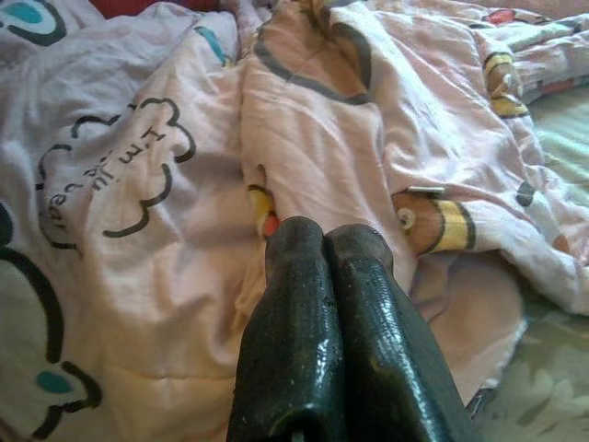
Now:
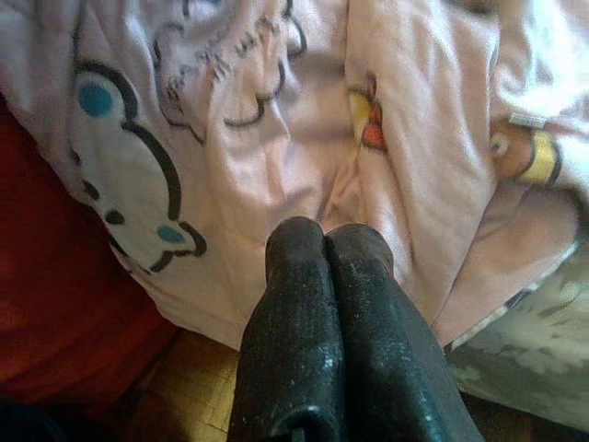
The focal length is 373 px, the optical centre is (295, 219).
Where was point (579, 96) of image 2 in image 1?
[480, 169]
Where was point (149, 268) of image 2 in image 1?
[31, 435]
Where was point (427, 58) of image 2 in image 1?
[314, 144]
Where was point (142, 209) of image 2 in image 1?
[17, 355]
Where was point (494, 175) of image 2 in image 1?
[410, 249]
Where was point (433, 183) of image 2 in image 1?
hidden
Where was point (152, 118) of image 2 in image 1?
[31, 241]
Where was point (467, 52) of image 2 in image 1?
[352, 134]
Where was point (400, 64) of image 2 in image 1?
[288, 152]
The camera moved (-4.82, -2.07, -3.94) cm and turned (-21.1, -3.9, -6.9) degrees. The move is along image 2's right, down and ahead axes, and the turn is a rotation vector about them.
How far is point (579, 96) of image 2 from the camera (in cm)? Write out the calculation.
Same point in image 1: (480, 169)
Lens distortion: small
Corrected for the turn = (480, 169) rotated by (21.1, 3.9, 6.9) degrees = (552, 39)
Parallax in y = 39 - 96 = -57 px
Pixels from centre = 39 - 219 = -180 px
Depth = (focal length * move down - pixels from centre * move ahead) / parallax = (373 * (-2.07) - (-180) * (-3.94)) / (-57) = (-772.11 - 709.2) / (-57) = -1481.31 / (-57) = 26.0 cm
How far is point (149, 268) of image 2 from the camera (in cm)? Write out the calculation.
Same point in image 1: (31, 435)
Lens distortion: small
Corrected for the turn = (31, 435) rotated by (21.1, 3.9, 6.9) degrees = (81, 247)
Parallax in x = 81 - 149 = -68 px
Pixels from centre = 81 - 295 = -214 px
Depth = (focal length * move right - pixels from centre * move ahead) / parallax = (373 * (-4.82) - (-214) * (-3.94)) / (-68) = (-1797.86 - 843.16) / (-68) = -2641.02 / (-68) = 38.8 cm
